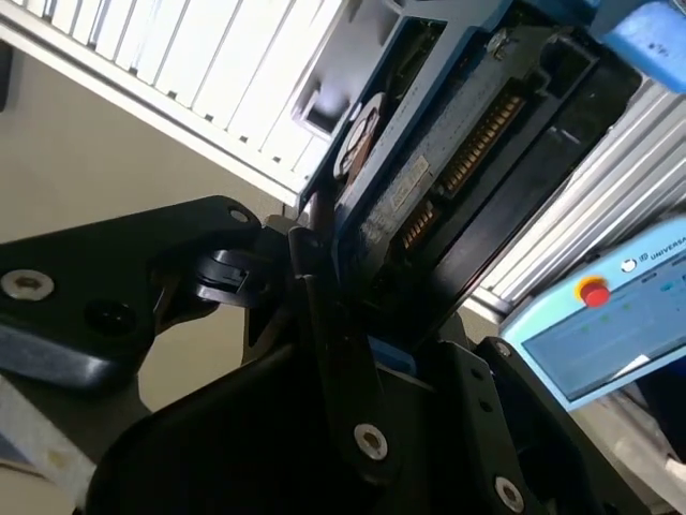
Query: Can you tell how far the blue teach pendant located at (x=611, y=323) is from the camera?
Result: About 0.541 m.
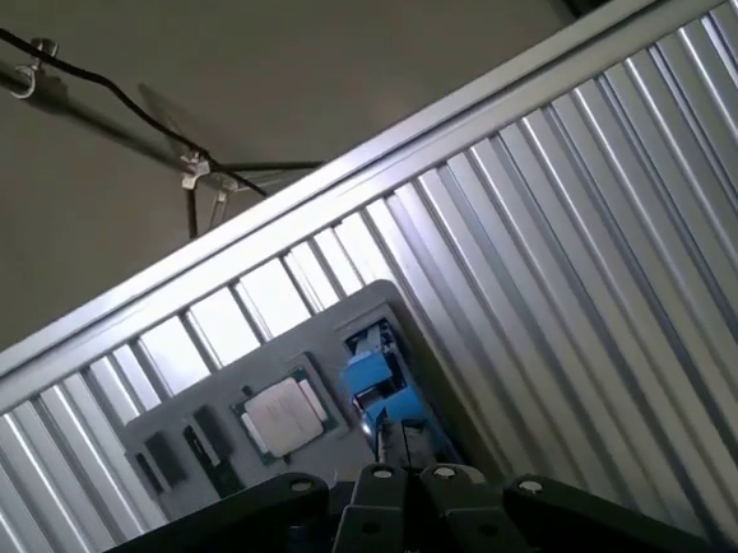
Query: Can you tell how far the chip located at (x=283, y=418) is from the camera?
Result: About 0.314 m.
